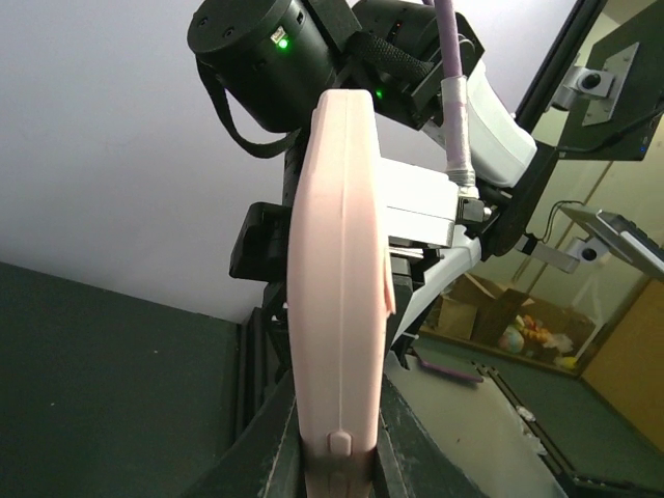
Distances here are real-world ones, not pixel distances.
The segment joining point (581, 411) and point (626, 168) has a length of 159 cm.
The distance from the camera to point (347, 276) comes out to 6 cm.
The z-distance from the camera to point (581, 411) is 260 cm.
